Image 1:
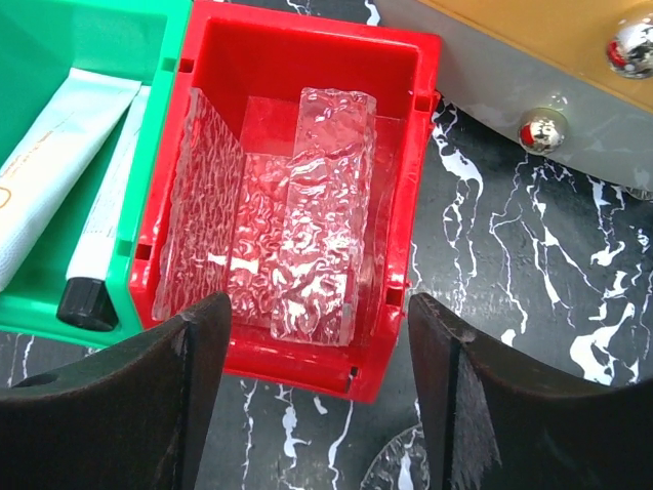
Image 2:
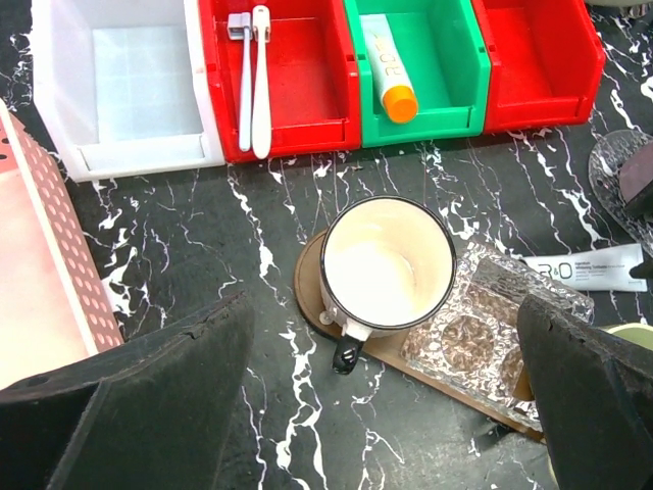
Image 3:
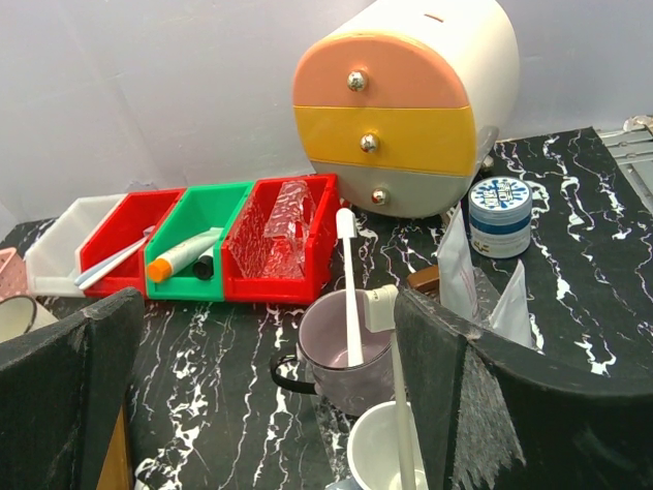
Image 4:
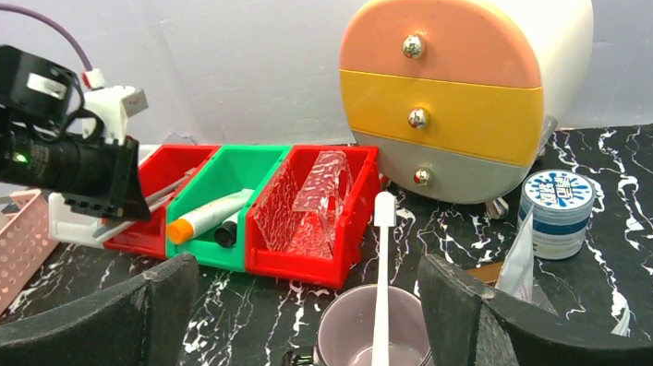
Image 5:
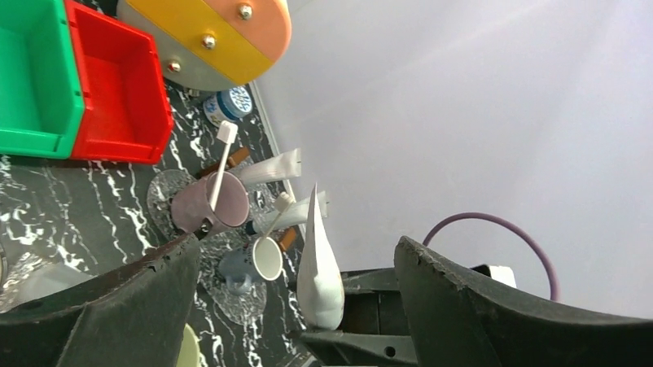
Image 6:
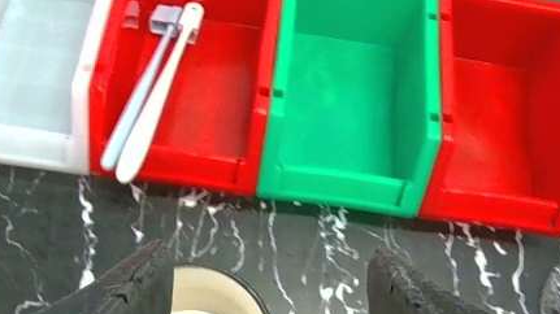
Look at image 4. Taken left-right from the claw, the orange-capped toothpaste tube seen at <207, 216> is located 0.141 meters left.
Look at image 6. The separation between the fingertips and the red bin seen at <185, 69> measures 0.352 meters.
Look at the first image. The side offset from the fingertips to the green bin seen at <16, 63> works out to 0.171 meters left.
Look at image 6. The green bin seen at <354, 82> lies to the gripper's right.
